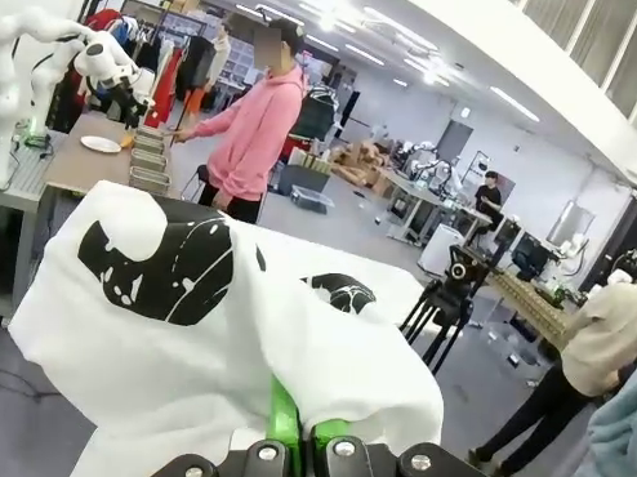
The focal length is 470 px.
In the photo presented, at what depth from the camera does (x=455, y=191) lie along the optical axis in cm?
604.5

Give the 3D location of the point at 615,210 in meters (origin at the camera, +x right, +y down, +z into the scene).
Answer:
(3.593, -0.401, 4.906)

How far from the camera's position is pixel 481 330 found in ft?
15.118

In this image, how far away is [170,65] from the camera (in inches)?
144.66

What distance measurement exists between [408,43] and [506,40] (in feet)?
5.136

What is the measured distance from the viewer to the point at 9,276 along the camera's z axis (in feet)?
6.441

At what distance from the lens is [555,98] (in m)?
4.148

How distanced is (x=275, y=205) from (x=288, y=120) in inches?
108.27

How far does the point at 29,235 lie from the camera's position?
1.759m

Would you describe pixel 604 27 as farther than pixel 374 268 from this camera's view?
Yes

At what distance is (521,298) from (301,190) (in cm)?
294.1

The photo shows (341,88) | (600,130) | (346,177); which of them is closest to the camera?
(600,130)

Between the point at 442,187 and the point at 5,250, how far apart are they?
5236mm

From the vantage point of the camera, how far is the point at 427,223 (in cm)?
615.0

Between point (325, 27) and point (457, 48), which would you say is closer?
point (457, 48)

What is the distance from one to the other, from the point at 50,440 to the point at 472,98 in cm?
586.4

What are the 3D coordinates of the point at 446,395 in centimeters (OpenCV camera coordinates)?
(94.0, 113.8, 321.7)

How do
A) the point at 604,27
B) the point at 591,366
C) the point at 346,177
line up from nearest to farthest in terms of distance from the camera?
the point at 591,366 → the point at 604,27 → the point at 346,177

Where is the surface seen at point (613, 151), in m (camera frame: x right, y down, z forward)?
(3.288, -1.042, 4.499)

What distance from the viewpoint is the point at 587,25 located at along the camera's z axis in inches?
140.25

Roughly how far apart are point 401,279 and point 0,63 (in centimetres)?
207.2

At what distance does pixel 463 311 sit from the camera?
1166mm

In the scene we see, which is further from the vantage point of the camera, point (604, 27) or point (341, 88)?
point (341, 88)
